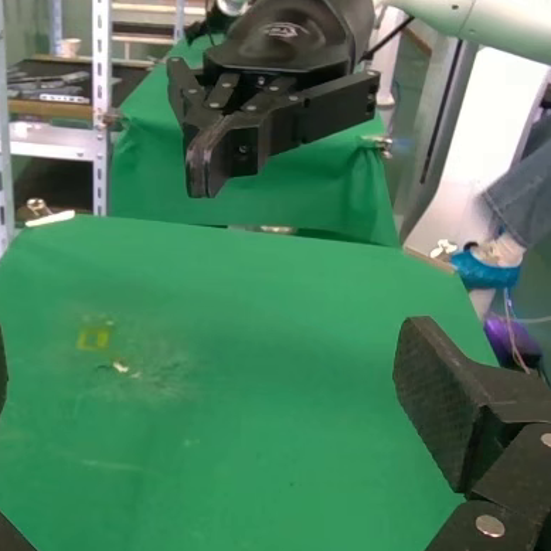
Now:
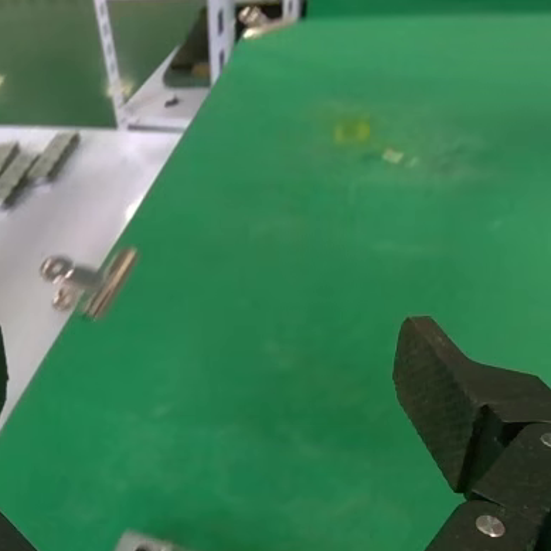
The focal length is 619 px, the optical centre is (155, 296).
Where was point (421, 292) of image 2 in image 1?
[110, 512]
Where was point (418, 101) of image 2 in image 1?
[155, 311]
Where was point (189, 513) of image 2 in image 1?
out of view
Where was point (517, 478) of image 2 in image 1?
on the gripper
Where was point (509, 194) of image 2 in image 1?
[203, 412]
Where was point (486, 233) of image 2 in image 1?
[176, 451]
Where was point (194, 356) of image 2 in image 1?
out of view
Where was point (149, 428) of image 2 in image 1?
out of view
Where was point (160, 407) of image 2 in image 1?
out of view
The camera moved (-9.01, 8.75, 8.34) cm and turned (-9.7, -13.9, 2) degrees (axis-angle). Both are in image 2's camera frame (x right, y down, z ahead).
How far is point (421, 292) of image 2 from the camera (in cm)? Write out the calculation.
In image 1: (110, 512)
Lens distortion: small
Without the rotation = (110, 512) rotated by (9.7, 13.9, -2) degrees = (266, 400)
Shift in x = 266 - 421 = -155 px
Pixels from centre = 266 - 155 = 111 px
Depth = (focal length × move right - pixels from centre × move ahead) / shift = (619 × (-9.01) - 111 × 8.34) / (-155) = (-5577.19 - 925.74) / (-155) = -6502.93 / (-155) = 42.0 cm
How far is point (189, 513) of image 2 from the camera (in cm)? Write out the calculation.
In image 1: out of view, so can't triangulate
Depth ≈ 31.6 cm
